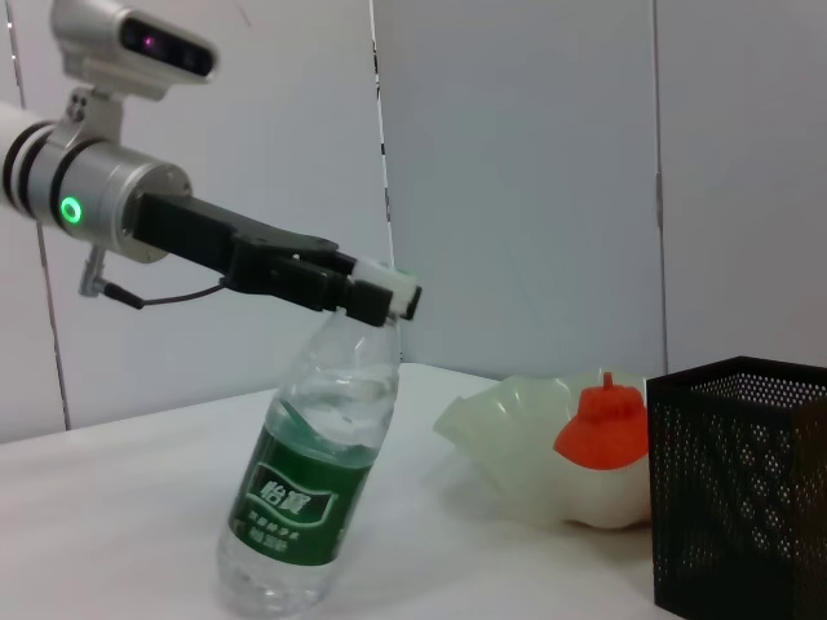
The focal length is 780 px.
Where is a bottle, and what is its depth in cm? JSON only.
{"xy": [331, 407], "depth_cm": 37.2}
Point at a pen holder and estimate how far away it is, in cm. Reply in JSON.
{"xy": [737, 425], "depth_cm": 32.3}
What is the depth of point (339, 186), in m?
0.97
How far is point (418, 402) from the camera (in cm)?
81.7
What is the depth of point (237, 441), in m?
0.72
